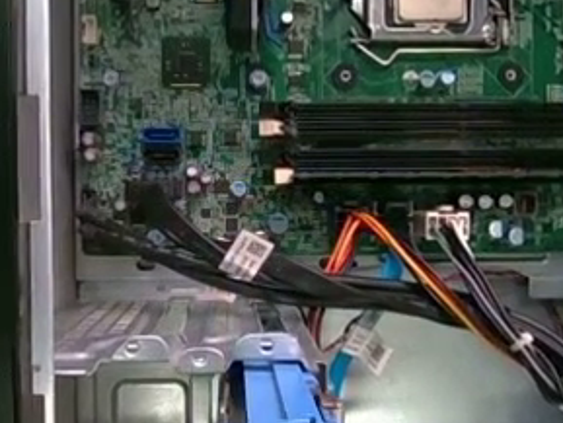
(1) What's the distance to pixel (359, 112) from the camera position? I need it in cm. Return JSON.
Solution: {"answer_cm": 34.3}
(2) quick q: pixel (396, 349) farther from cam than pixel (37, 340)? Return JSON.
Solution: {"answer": true}
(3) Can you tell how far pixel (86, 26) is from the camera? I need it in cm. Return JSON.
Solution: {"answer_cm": 33.8}
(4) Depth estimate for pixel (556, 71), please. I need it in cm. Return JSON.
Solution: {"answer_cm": 35.6}
